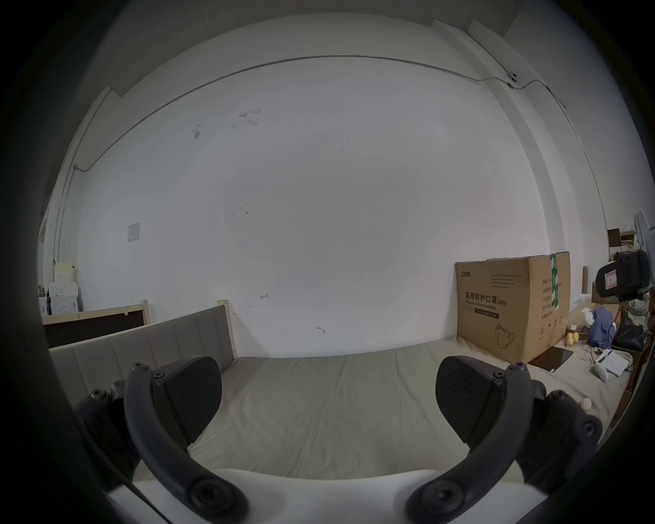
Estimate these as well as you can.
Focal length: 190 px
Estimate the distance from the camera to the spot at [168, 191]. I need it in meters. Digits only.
1.194
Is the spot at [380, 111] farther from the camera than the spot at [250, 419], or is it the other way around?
spot at [380, 111]
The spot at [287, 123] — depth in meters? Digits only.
1.192
